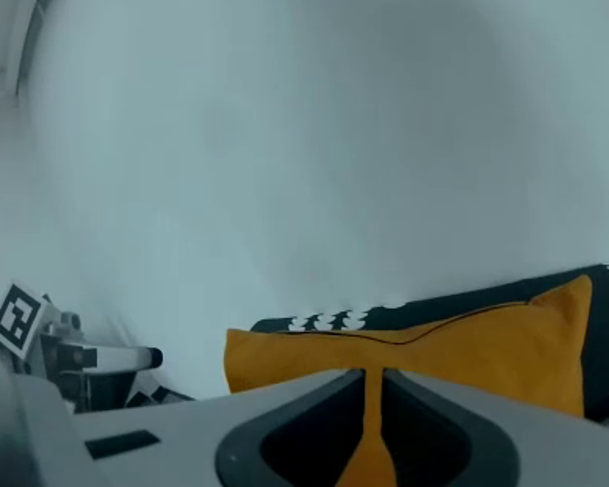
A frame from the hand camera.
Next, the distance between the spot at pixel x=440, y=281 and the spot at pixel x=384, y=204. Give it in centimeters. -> 15.6
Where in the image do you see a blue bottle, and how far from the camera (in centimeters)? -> not found
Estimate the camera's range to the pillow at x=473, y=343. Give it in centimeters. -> 18.3
